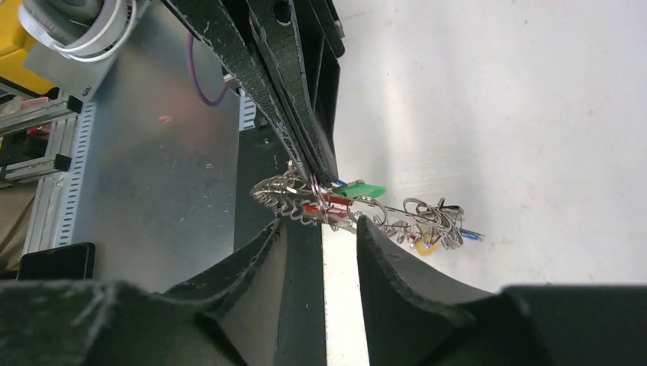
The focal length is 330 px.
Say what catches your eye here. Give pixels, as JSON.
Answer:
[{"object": "keyring", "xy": [381, 213]}]

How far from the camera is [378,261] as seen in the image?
0.306 feet

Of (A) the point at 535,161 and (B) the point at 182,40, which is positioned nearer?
(A) the point at 535,161

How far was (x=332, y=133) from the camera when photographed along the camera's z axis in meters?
0.183

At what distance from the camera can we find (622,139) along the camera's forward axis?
328 mm

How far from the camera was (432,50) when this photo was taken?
0.424 meters

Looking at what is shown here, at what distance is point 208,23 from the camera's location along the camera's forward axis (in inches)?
5.59

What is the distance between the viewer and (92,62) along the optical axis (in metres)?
0.630

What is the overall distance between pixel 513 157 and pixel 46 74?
88.7cm

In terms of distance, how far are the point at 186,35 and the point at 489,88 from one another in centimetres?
52.1

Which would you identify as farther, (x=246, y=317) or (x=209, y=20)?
(x=209, y=20)

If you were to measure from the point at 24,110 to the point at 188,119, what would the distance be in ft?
1.444

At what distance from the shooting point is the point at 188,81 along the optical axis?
1.853 ft

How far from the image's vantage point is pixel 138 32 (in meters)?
0.652

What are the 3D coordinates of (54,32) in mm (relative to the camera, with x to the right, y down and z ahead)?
(-509, -290, 616)

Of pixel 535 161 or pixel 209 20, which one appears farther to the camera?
pixel 535 161

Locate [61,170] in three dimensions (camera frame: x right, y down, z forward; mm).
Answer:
(-489, -29, 607)

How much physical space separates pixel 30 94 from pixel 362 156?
258.1cm
